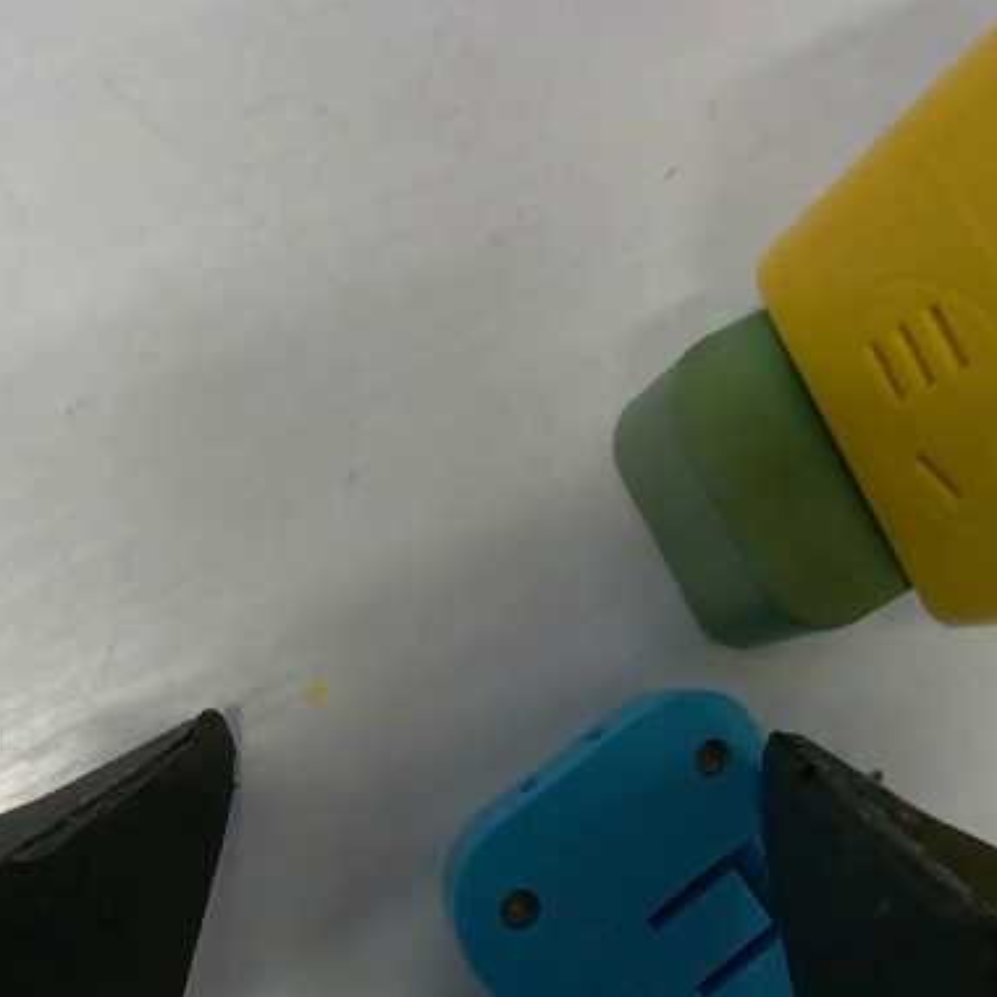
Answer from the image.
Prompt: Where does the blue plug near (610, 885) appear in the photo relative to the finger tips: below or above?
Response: The blue plug near (610, 885) appears below the finger tips in the photo.

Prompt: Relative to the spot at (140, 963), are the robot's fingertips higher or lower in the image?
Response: The robot's fingertips are higher in the image.

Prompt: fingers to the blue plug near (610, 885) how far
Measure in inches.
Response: 1.0 in in a straight line.

